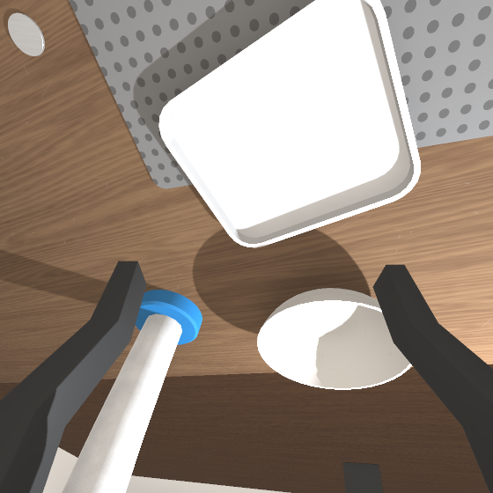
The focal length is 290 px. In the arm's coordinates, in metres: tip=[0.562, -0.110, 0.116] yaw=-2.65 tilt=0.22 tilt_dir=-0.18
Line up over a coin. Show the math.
Coin: at (25, 34)
Where the gripper would land: (281, 157)
Gap right in the image ≈ -0.191 m
Gap up in the image ≈ 0.072 m
Image right, in the arm's axes = (cos(yaw), sin(yaw)) = (cos(-2.65), sin(-2.65)) = (-0.882, -0.472)
Image up, in the arm's axes = (-sin(yaw), cos(yaw)) = (0.472, -0.882)
Move = gap right * image right + gap up * image up = -0.191 * (-0.882, -0.472) + 0.072 * (0.472, -0.882) = (0.202, 0.027) m
New position = tip + move = (0.562, -0.110) + (0.202, 0.027) = (0.764, -0.083) m
Length of the move = sqrt(0.202^2 + 0.027^2) = 0.204 m
Lined up already (within 0.02 m)? 0.204 >= 0.02, so no
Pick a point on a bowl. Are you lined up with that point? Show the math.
Bowl: at (331, 341)
Where the gripper would land: (281, 157)
Gap right in the image ≈ 0.087 m
Gap up in the image ≈ -0.228 m
Image right, in the arm's axes = (cos(yaw), sin(yaw)) = (cos(-2.65), sin(-2.65)) = (-0.882, -0.472)
Image up, in the arm's axes = (-sin(yaw), cos(yaw)) = (0.472, -0.882)
Move = gap right * image right + gap up * image up = 0.087 * (-0.882, -0.472) + (-0.228) * (0.472, -0.882) = (-0.184, 0.160) m
New position = tip + move = (0.562, -0.110) + (-0.184, 0.160) = (0.378, 0.050) m
Length of the move = sqrt((-0.184)^2 + 0.160^2) = 0.244 m
Lined up (within 0.02 m)? 0.244 >= 0.02, so no
